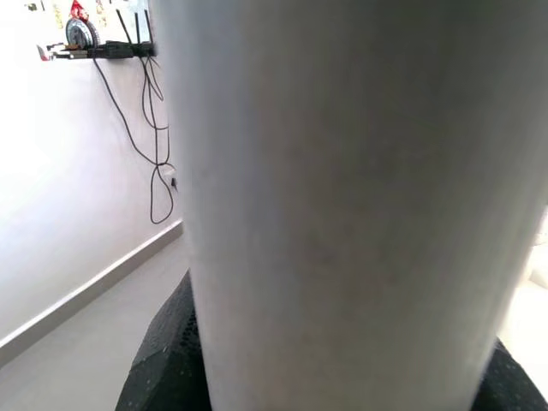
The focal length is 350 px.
Which is nearer to the camera, would you say: point <43, 314> or the leg near <343, 197>?
the leg near <343, 197>
depth of point <375, 134>
0.047 meters
Estimate depth: point <440, 363>.
0.064 meters
What is the distance between the camera and point <447, 330>?
0.061 meters
For this image, determine the depth of point <333, 204>.
0.052 meters
For this image, determine the depth of point <401, 336>.
0.061 meters
Checking: how far is point <316, 228> from my camera right now?
0.054 meters
